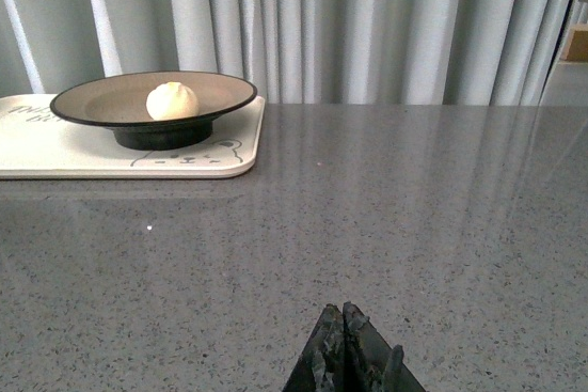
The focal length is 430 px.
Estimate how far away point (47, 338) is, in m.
0.233
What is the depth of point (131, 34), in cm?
61.0
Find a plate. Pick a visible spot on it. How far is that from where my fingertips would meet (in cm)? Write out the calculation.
Where the fingertips would meet: pixel (329, 315), depth: about 10.0 cm
Plate: pixel (111, 103), depth: about 51.2 cm
Forward = object depth - fingertip depth = 51.2 - 10.0 = 41.2 cm
Right of the fingertips: about -23.1 cm
Down from the fingertips: about -16.4 cm
Straight-line distance = sqrt(forward^2 + right^2 + down^2) = sqrt(41.2^2 + (-23.1)^2 + (-16.4)^2) = 50.0 cm
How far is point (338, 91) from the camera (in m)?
0.667
